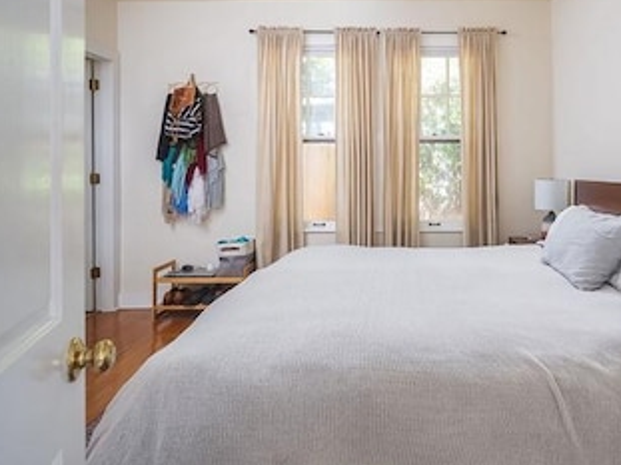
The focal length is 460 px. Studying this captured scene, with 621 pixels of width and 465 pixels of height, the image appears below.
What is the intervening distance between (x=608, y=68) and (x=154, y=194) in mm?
3608

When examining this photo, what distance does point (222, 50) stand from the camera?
390cm

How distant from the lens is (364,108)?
3.63 m

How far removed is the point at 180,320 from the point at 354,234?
1479 mm

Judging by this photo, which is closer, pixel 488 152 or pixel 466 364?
pixel 466 364

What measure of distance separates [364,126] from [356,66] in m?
0.49

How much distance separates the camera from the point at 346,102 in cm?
365

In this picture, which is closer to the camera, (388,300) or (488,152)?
(388,300)

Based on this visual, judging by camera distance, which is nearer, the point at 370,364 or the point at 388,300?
the point at 370,364

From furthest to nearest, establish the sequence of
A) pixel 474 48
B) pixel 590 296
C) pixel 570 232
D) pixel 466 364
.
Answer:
pixel 474 48 → pixel 570 232 → pixel 590 296 → pixel 466 364

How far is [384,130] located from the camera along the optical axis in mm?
3671

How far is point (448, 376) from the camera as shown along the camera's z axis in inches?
53.3

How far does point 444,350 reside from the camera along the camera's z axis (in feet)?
4.70

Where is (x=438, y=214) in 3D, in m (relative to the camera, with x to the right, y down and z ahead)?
(1.11, -0.16, 3.79)

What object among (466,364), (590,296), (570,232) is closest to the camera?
(466,364)

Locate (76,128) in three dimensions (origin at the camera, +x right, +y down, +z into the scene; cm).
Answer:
(-37, -18, 84)

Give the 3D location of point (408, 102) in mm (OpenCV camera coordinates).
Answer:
(818, -1061, 3573)

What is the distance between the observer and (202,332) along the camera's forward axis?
1.73m

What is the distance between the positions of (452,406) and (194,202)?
121 inches

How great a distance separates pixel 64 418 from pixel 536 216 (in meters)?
3.60

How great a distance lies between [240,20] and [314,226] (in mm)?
1812

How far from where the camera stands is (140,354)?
3.39 m

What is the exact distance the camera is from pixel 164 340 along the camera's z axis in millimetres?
3586
